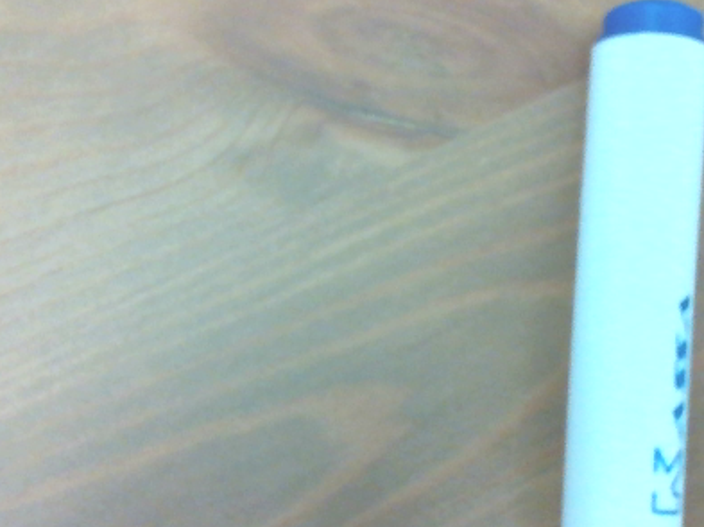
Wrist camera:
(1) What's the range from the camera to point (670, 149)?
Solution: I'd estimate 14.1 centimetres.
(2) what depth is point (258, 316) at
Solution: Around 15.4 centimetres.
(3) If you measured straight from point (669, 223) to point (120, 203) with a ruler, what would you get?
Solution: Best guess: 7.5 centimetres.
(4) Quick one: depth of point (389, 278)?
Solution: About 15.5 centimetres from the camera.
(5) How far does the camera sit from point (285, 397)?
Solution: Its depth is about 15.3 centimetres.
